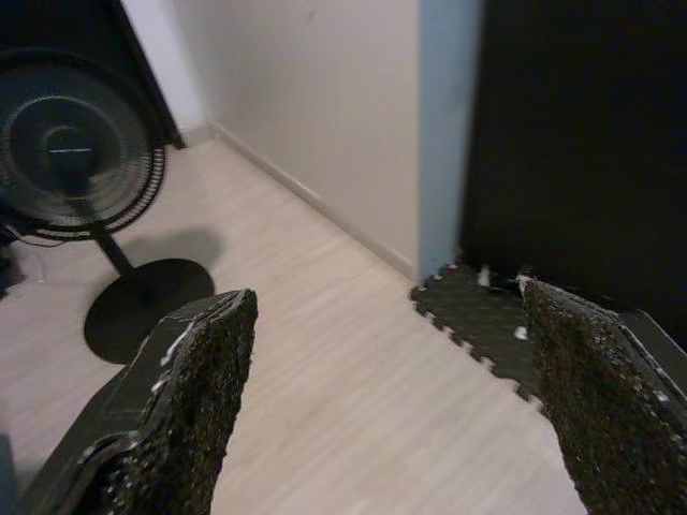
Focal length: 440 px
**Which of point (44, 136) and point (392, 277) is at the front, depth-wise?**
Point (44, 136).

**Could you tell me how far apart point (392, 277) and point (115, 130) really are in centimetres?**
Approx. 64.5 cm.

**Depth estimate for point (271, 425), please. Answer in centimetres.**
Approx. 83.1 cm.

